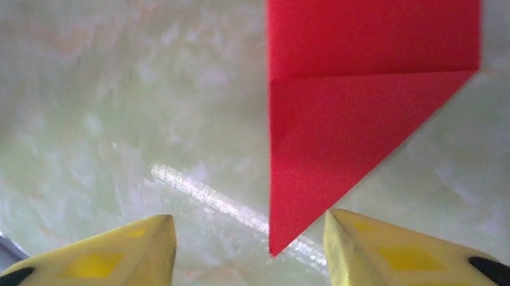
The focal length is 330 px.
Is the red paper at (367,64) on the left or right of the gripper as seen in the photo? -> To grasp the red paper at (367,64), the jaws have to slide right.
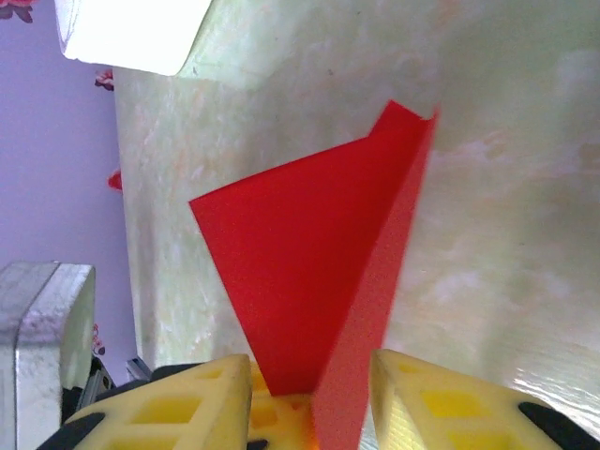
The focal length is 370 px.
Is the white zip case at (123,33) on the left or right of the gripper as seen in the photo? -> To grasp the white zip case at (123,33), the jaws have to slide left.
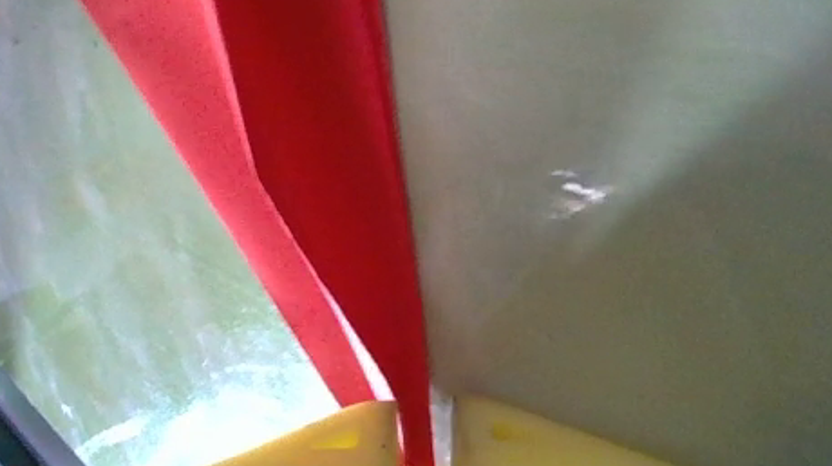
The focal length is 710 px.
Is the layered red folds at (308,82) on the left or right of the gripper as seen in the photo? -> To grasp the layered red folds at (308,82), the jaws have to slide left.
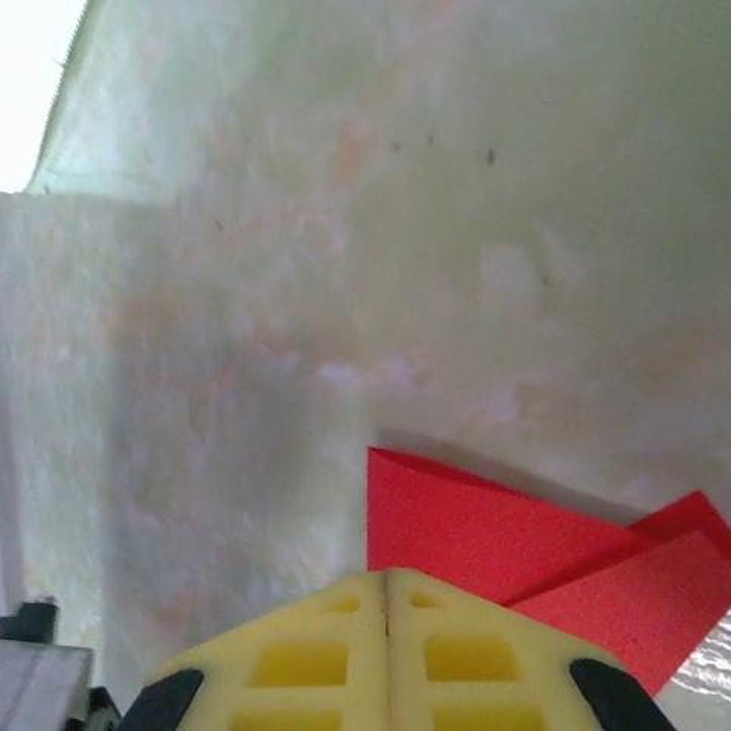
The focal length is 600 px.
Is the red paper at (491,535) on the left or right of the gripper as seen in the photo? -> To grasp the red paper at (491,535), the jaws have to slide right.
